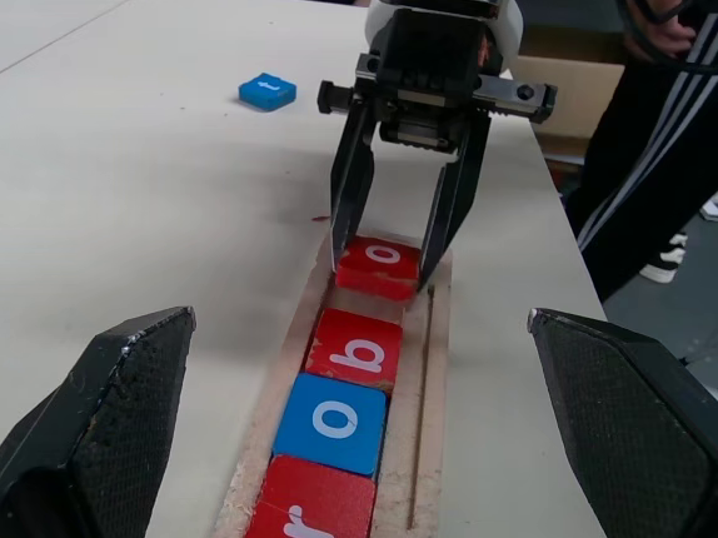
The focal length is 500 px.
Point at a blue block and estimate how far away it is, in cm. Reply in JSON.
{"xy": [333, 419], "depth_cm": 15.6}
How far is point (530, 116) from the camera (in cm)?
19.3
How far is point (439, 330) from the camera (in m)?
0.20
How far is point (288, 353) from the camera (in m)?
0.18
